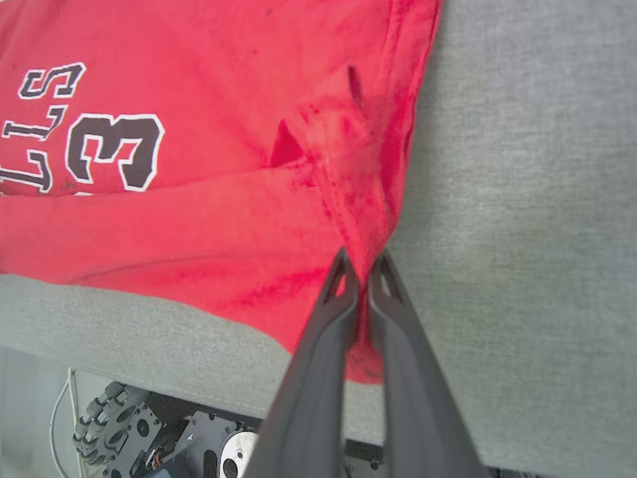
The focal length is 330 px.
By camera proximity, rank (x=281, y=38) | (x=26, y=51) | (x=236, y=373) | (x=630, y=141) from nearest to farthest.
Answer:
1. (x=630, y=141)
2. (x=281, y=38)
3. (x=236, y=373)
4. (x=26, y=51)

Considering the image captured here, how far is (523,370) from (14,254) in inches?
11.67

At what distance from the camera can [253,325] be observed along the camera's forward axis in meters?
0.164

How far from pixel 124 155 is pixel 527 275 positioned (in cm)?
20.5

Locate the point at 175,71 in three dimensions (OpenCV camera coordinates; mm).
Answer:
(-74, -87, 175)

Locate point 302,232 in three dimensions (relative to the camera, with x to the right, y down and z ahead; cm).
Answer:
(-0.7, -0.3, 13.8)

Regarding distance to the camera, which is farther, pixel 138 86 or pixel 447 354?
pixel 138 86

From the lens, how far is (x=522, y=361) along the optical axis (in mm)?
114

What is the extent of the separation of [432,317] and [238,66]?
14.4cm

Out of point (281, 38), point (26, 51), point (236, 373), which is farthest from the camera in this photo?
point (26, 51)

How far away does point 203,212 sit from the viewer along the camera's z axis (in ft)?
0.511

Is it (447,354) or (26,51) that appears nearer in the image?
(447,354)

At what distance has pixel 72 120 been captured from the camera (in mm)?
208

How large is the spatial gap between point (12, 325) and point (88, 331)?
0.098 metres

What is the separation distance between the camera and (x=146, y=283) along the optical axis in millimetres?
192

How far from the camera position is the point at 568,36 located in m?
0.104

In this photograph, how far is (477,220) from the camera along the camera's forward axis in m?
0.120

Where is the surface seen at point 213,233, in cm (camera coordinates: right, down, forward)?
(-4.7, -0.3, 15.4)

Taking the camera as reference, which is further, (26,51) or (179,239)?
(26,51)

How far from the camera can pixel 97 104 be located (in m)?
0.199

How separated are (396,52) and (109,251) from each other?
17.2 centimetres

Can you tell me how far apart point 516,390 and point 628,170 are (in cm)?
8.9

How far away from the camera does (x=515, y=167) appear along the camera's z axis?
0.113 metres
